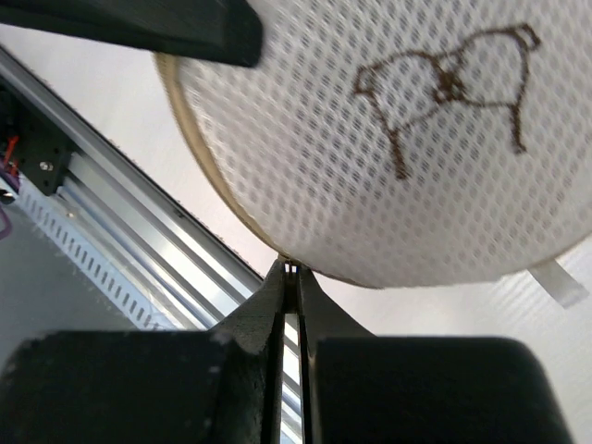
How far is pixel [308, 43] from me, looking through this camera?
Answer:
10.4 cm.
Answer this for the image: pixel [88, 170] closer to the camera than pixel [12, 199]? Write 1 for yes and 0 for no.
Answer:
1
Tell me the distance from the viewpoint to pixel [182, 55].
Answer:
10.3 cm.
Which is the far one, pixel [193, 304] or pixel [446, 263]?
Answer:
Pixel [193, 304].
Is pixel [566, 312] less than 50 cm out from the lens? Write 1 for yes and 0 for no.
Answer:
1
